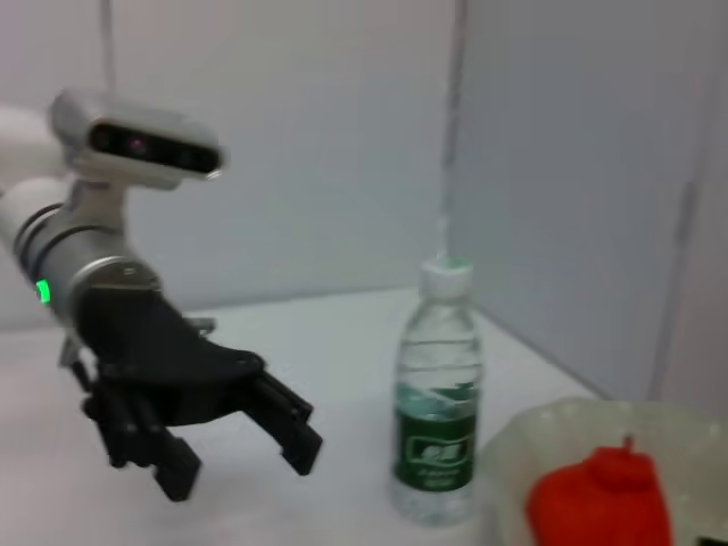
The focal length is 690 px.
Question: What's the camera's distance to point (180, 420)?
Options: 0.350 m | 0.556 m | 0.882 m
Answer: 0.350 m

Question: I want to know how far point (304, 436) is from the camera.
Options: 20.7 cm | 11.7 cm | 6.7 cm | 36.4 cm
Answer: 36.4 cm

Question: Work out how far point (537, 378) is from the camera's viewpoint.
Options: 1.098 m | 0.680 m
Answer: 0.680 m

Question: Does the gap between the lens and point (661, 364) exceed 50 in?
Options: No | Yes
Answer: No

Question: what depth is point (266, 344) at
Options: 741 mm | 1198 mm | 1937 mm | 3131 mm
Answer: 741 mm

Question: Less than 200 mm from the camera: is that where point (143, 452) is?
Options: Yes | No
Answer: No

